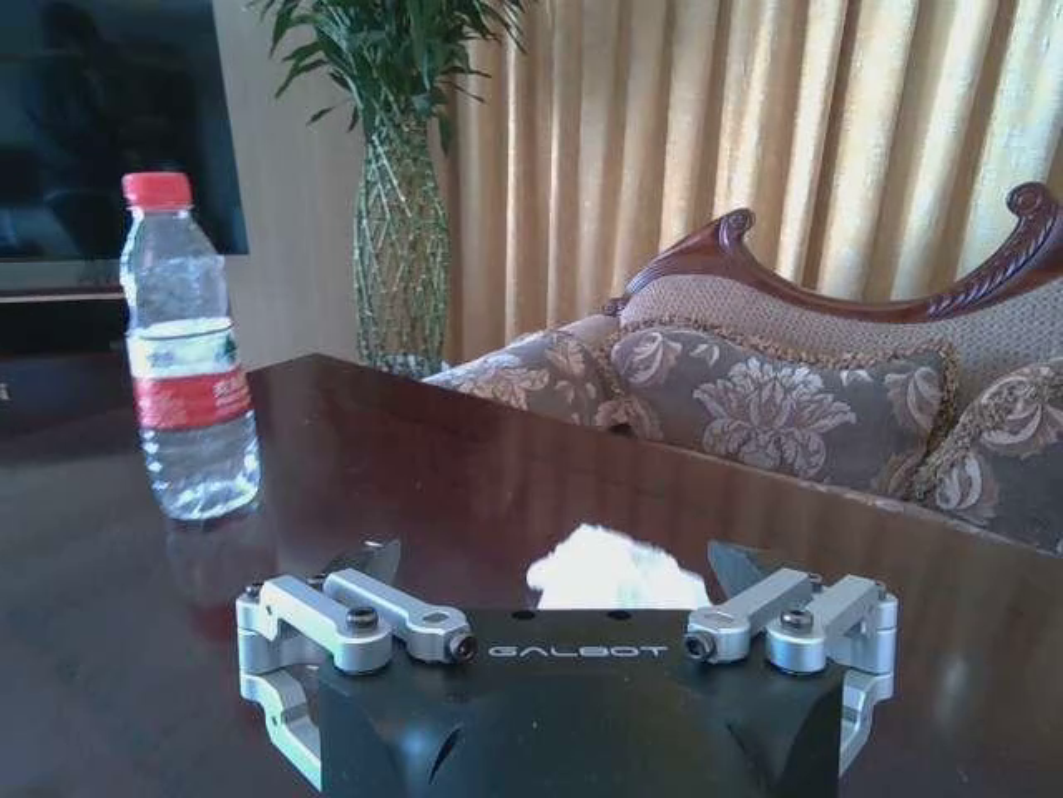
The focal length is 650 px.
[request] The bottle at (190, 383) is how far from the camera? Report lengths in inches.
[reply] 15.0in from the camera.
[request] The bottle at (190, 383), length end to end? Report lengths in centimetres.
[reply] Approximately 20.7cm.
